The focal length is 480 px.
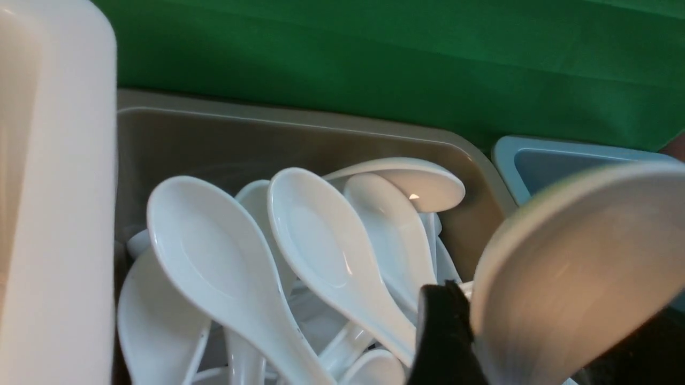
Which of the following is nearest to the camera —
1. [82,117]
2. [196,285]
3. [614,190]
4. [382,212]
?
[614,190]

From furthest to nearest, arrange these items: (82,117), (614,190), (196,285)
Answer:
(196,285) → (82,117) → (614,190)

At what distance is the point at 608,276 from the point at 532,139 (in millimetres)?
257

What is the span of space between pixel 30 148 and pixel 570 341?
0.442 ft

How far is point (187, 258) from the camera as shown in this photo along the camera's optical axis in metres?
0.18

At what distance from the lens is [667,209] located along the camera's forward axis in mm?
87

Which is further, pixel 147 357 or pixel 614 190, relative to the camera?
pixel 147 357

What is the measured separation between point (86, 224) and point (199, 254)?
68 millimetres

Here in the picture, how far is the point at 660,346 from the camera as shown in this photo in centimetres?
8.8

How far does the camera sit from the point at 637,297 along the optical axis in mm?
94

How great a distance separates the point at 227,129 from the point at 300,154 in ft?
0.14

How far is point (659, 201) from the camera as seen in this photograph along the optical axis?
86 millimetres

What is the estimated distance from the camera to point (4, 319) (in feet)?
0.33

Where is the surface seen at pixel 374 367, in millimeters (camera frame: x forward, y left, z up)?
(188, -12, -65)

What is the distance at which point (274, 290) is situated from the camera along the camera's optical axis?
0.595 feet

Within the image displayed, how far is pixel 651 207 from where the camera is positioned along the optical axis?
0.09m

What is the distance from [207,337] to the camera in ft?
0.58

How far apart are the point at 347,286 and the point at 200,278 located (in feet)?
0.19

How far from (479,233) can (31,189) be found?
0.22 m

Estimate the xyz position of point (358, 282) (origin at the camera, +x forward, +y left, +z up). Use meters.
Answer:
(0.199, -0.006, -0.035)

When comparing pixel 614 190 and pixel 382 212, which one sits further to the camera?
pixel 382 212

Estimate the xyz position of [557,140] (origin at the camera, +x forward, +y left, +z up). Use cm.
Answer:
(34.2, -15.0, 4.1)

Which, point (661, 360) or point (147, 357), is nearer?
point (661, 360)
